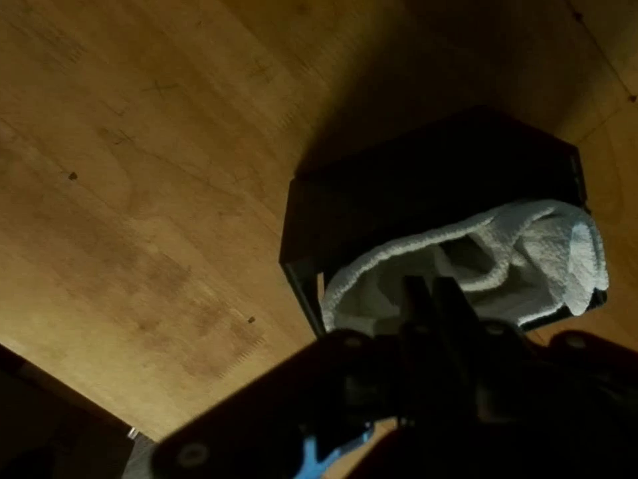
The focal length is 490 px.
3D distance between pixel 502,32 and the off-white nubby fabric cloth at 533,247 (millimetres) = 167
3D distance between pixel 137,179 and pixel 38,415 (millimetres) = 594
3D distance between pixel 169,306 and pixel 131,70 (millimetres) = 169
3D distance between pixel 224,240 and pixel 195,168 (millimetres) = 55
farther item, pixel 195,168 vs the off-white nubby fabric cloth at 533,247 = pixel 195,168
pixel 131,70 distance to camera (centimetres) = 30.9
